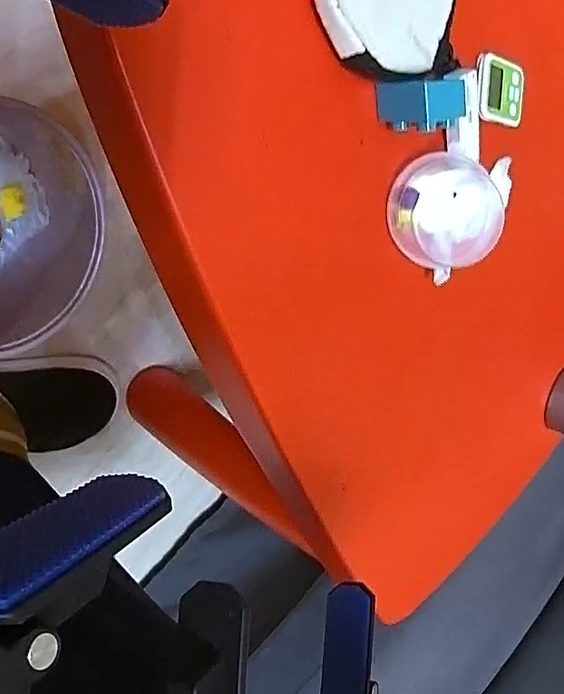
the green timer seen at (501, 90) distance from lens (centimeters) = 29.1
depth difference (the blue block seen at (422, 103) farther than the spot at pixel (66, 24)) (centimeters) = 4.8
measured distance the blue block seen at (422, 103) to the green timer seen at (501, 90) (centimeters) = 10.7
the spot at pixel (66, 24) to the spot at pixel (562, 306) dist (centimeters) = 42.8
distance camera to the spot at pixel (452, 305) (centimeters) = 32.8
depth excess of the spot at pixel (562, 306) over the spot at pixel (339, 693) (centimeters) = 25.2
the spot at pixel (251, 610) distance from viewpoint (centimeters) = 73.1
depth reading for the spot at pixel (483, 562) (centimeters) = 59.1
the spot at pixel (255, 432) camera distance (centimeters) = 28.6
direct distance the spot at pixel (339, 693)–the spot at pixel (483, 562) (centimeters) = 47.2
